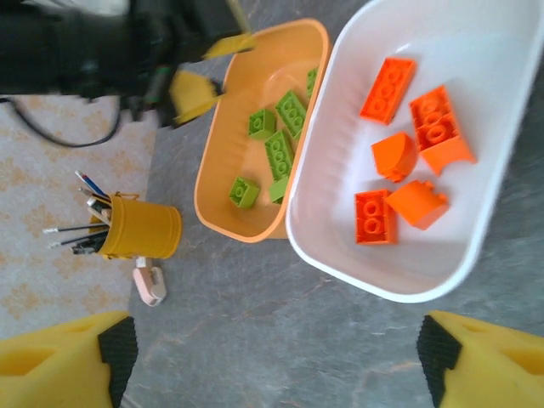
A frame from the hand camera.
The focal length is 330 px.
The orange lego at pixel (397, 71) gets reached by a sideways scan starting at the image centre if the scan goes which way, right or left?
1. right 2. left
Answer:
1
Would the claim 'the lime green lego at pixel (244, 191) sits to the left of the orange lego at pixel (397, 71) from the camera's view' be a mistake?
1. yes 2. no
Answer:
2
